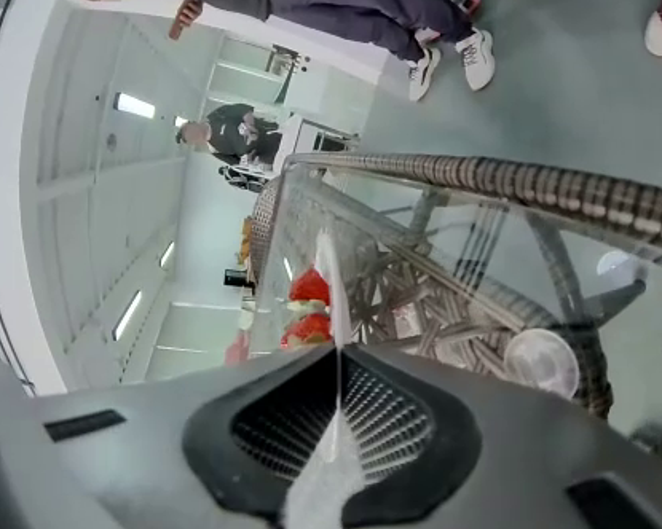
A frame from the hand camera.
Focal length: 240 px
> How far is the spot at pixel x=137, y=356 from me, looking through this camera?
about 347.3 cm
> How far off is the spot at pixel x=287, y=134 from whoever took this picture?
about 148.6 cm
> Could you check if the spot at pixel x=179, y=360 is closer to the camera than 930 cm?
yes
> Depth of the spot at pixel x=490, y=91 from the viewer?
about 60.8 cm
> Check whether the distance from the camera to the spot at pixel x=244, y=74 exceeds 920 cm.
no
